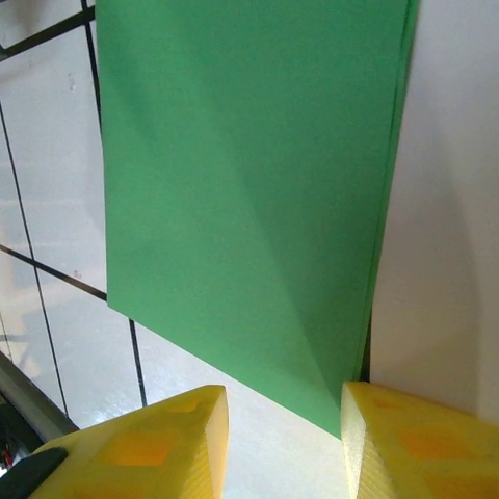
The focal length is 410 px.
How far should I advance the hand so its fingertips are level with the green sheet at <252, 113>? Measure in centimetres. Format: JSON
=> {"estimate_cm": 2.8}
